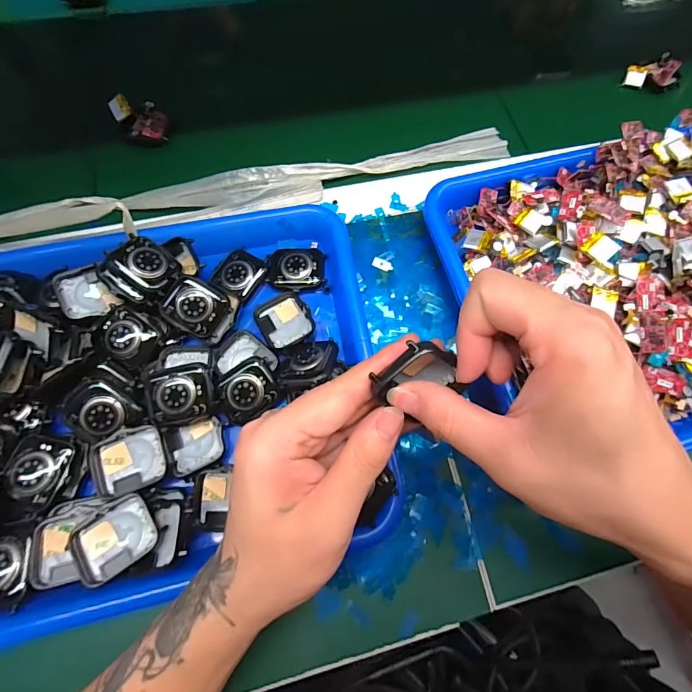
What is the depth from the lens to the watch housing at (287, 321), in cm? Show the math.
Opposite edges: (262, 335), (308, 308)
Real size parallel to the image plane: about 4.1 cm
Apparent size = sqrt((308 - 262)^2 + (335 - 308)^2) = 53 px
Focal length: about 410 px
Depth = focal length * real size / apparent size = 410 * 4.1 / 53 = 31.7 cm
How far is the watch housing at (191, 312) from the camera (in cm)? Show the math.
Opposite edges: (169, 292), (222, 323)
Real size parallel to the image plane: about 4.5 cm
Apparent size = sqrt((222 - 169)^2 + (323 - 292)^2) = 61 px
Depth = focal length * real size / apparent size = 410 * 4.5 / 61 = 30.2 cm
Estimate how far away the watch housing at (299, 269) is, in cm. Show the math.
Opposite edges: (267, 269), (323, 269)
Real size parallel to the image plane: about 4.6 cm
Apparent size = 323 - 267 = 56 px
Depth = focal length * real size / apparent size = 410 * 4.6 / 56 = 33.7 cm
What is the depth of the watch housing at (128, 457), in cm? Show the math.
Opposite edges: (92, 474), (164, 449)
Real size parallel to the image plane: about 5.0 cm
Apparent size = sqrt((164 - 92)^2 + (474 - 449)^2) = 76 px
Depth = focal length * real size / apparent size = 410 * 5.0 / 76 = 27.0 cm
